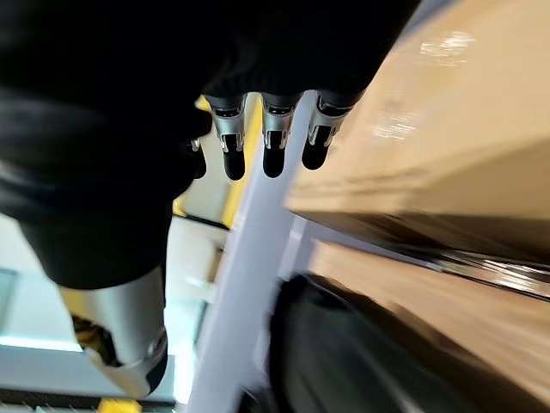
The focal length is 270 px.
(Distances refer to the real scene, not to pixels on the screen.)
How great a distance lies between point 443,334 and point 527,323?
0.04 meters

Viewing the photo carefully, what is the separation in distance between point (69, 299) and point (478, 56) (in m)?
0.17

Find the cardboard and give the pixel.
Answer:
(430, 129)

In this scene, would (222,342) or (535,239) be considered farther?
(222,342)

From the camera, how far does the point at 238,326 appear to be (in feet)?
1.24

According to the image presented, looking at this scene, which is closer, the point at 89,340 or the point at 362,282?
the point at 89,340

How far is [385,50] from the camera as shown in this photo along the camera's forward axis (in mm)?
68

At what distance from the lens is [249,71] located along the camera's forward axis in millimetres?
68

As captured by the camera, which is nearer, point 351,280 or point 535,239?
point 535,239

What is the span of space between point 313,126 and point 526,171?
7.7 cm

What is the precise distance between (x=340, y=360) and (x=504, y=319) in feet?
0.26

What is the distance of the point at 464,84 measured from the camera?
0.12 meters

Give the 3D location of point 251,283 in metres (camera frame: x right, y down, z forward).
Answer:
(-0.015, 0.088, 0.371)

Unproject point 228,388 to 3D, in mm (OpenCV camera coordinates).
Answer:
(-48, 240, 387)

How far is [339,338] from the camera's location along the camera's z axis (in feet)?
0.50

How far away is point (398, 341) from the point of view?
13.8 cm

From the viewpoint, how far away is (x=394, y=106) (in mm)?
151

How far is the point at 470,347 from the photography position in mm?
119
